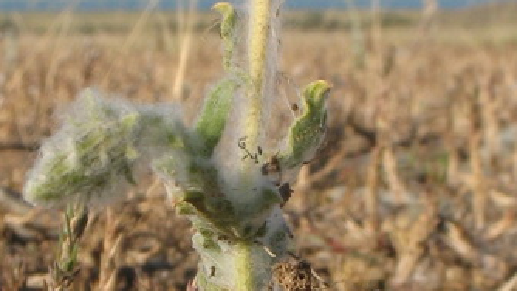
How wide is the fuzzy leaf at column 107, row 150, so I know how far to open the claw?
1.3 centimeters
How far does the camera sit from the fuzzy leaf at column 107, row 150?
18.4 centimeters
